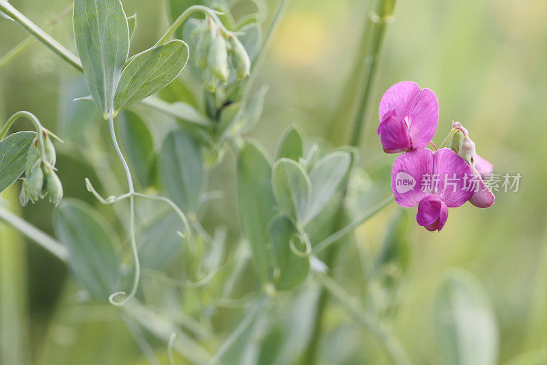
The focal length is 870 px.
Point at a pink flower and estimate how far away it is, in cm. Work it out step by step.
Position in the image: (431, 184)
Edge pixels: (394, 164), (465, 201)
Apparent span = sqrt((465 - 394)**2 + (201 - 164)**2) = 80 px
Physical span ~ 1.9 cm
Distance from the camera = focal length * physical span / apparent span = 870 * 1.9 / 80 = 20.7 cm
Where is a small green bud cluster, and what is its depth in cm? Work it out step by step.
Position in the image: (41, 174)
Edge pixels: (39, 198), (42, 132)
Apparent span = sqrt((42 - 39)**2 + (198 - 132)**2) = 66 px
Physical span ~ 1.5 cm
Distance from the camera = focal length * physical span / apparent span = 870 * 1.5 / 66 = 19.8 cm
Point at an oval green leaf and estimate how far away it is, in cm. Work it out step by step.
Position in the image: (255, 203)
Edge pixels: (251, 142), (264, 282)
Apparent span = sqrt((264 - 251)**2 + (282 - 142)**2) = 141 px
Physical span ~ 4.1 cm
Distance from the camera = focal length * physical span / apparent span = 870 * 4.1 / 141 = 25.3 cm
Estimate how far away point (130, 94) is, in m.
0.209
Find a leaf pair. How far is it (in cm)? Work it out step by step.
Position in the image: (307, 185)
Edge pixels: (277, 203), (351, 158)
Apparent span = sqrt((351 - 277)**2 + (203 - 158)**2) = 87 px
Physical span ~ 2.3 cm
Distance from the camera = focal length * physical span / apparent span = 870 * 2.3 / 87 = 23.0 cm
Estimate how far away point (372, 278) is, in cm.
29.7
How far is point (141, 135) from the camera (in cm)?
27.4
